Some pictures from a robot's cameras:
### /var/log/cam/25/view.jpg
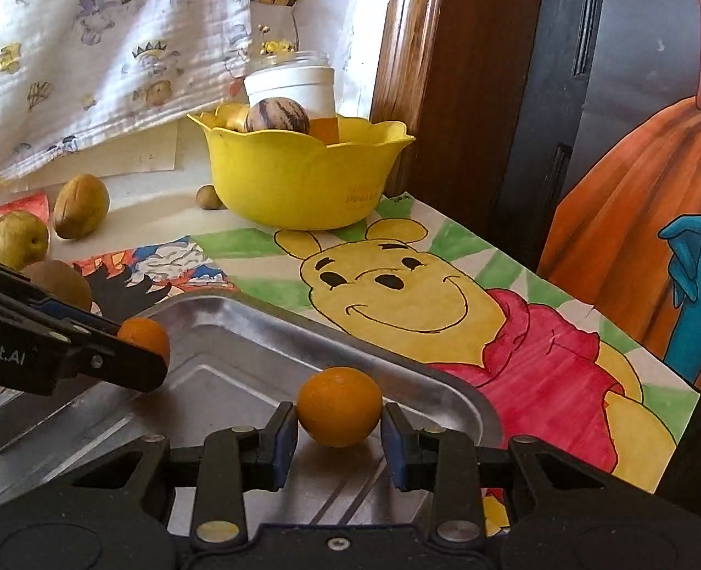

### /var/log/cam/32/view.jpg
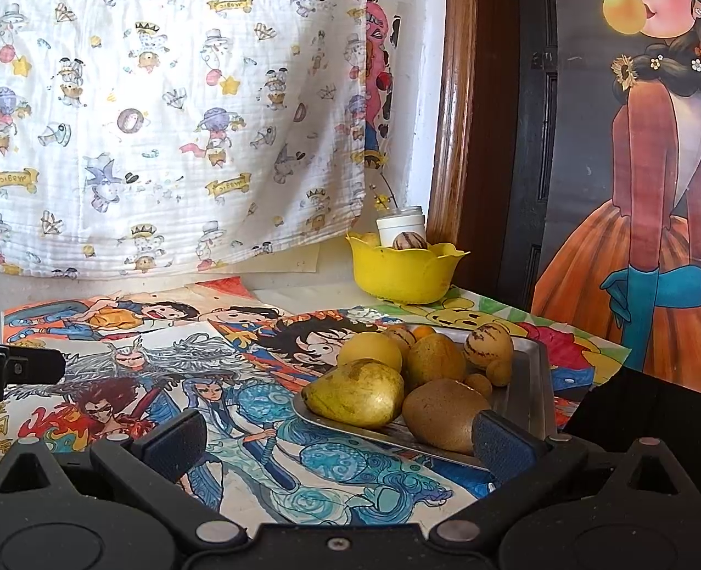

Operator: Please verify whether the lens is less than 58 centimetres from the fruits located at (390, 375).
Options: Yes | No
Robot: Yes
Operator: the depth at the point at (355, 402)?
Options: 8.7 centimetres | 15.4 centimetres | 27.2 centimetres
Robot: 27.2 centimetres
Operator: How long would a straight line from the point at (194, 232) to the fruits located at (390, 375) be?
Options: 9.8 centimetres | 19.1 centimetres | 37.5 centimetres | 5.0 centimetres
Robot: 37.5 centimetres
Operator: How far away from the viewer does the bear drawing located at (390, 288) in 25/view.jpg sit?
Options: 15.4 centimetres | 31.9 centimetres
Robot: 31.9 centimetres
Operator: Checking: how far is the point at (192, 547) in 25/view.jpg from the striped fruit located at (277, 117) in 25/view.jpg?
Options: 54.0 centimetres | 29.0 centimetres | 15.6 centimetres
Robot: 29.0 centimetres
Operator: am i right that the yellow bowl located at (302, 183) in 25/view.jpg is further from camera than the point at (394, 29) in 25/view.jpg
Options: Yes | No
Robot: No
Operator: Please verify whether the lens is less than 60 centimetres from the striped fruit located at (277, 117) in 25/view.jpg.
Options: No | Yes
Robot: Yes
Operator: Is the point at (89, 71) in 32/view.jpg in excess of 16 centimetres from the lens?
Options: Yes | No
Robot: Yes
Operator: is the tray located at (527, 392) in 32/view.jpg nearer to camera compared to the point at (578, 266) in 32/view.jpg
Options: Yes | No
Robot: Yes
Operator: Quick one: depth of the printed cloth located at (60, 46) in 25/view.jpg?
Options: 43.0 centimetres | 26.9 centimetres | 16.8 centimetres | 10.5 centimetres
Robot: 26.9 centimetres
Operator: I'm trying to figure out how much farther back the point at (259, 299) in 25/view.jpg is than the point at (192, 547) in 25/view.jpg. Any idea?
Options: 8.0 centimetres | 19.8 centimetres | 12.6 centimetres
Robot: 19.8 centimetres
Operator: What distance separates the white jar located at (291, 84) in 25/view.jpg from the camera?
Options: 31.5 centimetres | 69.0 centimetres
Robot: 31.5 centimetres
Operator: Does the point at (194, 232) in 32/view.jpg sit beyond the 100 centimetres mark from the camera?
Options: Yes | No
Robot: No
